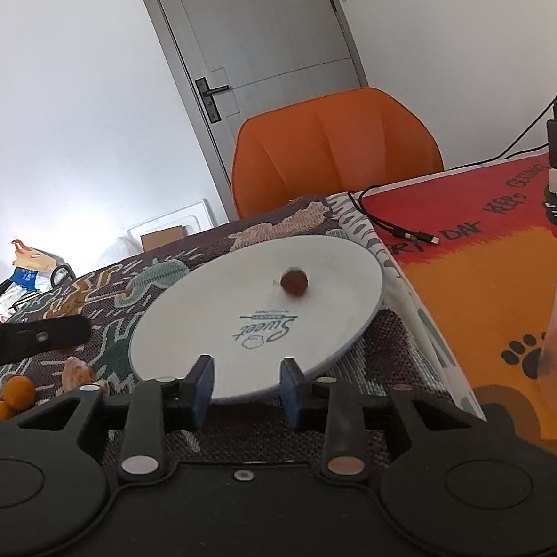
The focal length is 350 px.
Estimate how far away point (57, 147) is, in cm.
160.9
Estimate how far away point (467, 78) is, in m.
0.695
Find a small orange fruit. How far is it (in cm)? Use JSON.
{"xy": [18, 393], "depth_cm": 29.0}
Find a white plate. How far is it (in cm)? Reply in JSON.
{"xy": [230, 310], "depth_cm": 32.3}
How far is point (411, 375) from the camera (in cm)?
17.9
